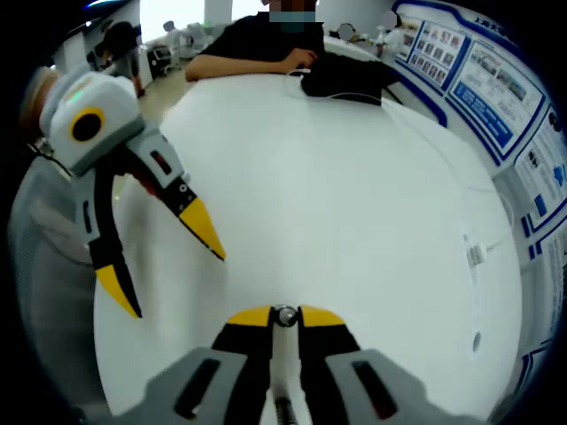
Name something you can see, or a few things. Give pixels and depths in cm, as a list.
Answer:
- slim upright metal pin (283,317): 10.5 cm

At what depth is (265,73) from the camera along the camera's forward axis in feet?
1.362

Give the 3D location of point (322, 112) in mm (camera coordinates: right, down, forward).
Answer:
(72, -216, 327)

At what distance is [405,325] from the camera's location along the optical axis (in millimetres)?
160

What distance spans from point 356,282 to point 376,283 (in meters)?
0.025

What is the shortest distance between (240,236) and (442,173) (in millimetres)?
441

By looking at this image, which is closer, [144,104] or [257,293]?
[257,293]

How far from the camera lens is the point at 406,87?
201.3 cm

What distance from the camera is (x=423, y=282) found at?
186mm

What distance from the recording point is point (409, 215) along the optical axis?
0.764 feet

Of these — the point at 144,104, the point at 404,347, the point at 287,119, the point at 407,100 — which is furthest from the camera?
the point at 407,100

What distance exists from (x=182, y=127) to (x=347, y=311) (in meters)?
0.368

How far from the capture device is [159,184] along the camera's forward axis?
0.347 ft

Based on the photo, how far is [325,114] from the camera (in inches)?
12.76

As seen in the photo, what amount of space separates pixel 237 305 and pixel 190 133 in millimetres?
270

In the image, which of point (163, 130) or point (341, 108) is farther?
point (341, 108)

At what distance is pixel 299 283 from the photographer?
17.4 cm

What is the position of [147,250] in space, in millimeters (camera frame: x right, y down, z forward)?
(-156, 35, 165)
